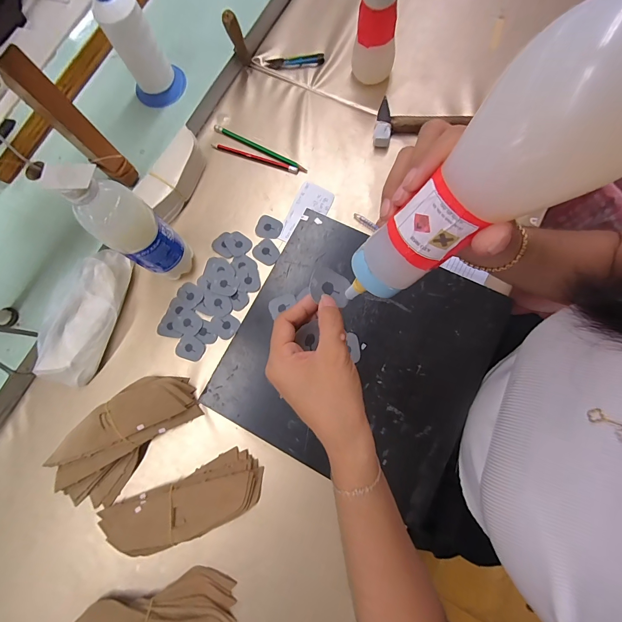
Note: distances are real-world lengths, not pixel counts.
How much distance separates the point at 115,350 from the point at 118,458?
14.3cm

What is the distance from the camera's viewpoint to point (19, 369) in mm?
443

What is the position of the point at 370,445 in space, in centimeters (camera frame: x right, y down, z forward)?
(4.3, 9.7, 23.7)

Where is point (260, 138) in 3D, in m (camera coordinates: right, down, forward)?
(-0.080, -0.273, 0.517)

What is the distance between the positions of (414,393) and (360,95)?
18.54 inches

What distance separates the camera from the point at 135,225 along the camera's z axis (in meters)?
0.356

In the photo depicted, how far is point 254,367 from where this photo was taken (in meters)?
0.422

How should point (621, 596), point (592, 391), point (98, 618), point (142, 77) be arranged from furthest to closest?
point (142, 77), point (98, 618), point (592, 391), point (621, 596)

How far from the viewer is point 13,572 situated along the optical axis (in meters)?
0.427

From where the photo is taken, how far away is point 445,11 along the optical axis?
1.837 feet

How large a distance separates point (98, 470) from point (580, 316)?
529 mm

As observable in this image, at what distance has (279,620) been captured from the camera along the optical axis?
0.393m

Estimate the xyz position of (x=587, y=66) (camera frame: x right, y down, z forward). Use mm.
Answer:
(112, -99, 132)

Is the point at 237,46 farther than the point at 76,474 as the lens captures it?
Yes

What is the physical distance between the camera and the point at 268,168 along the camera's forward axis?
0.509m

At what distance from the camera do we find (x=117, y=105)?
1.723 ft

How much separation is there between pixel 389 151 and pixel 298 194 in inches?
6.12

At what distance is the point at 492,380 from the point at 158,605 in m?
0.466

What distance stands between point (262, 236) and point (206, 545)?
40.7 cm

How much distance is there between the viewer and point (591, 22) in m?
0.129

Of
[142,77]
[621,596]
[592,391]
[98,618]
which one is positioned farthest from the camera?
[142,77]

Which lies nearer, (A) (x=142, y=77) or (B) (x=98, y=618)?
(B) (x=98, y=618)
